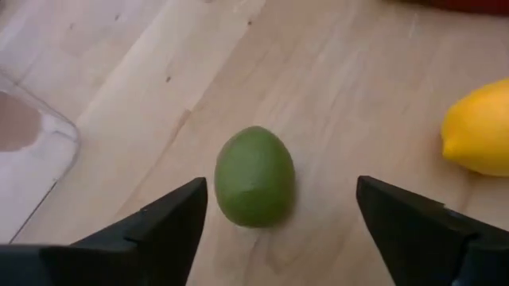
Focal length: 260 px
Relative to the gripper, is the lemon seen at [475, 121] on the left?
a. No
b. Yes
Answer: a
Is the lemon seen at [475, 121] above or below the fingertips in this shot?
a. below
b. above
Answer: b
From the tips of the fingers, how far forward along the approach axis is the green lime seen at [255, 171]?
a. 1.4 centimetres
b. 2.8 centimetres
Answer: b
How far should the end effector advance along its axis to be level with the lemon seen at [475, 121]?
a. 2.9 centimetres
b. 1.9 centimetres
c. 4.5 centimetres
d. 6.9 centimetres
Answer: a
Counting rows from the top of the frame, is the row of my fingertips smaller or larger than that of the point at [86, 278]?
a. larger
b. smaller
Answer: b
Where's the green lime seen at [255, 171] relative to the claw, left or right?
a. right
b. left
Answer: b
